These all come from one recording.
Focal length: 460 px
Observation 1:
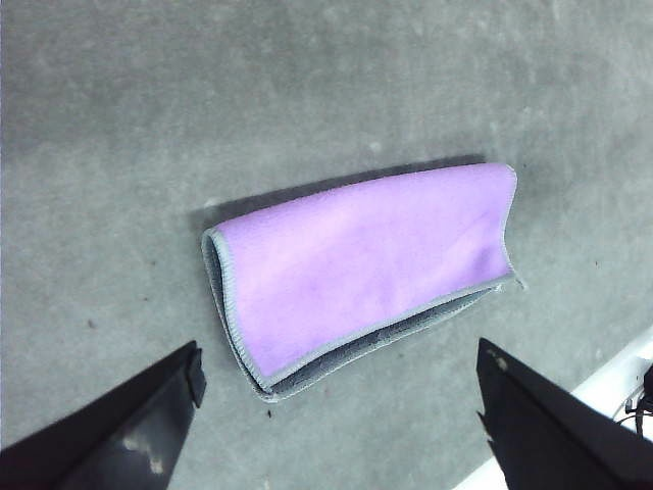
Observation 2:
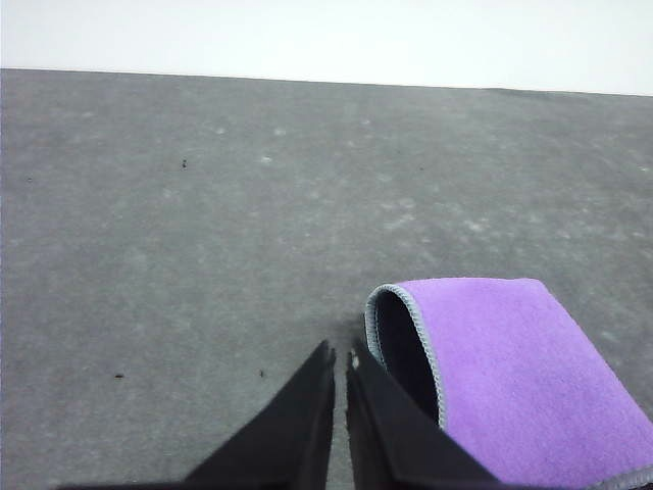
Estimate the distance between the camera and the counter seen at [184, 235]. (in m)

0.353

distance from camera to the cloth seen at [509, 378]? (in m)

0.226

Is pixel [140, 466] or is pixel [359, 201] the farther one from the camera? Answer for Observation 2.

pixel [359, 201]

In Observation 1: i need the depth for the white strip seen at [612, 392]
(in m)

0.558

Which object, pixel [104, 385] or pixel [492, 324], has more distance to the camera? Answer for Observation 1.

pixel [492, 324]

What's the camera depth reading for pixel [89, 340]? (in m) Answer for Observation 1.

0.240

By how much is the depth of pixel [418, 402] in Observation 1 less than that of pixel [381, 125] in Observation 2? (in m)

0.204

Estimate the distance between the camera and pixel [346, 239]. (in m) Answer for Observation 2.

0.369

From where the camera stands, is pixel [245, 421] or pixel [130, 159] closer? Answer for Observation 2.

pixel [245, 421]

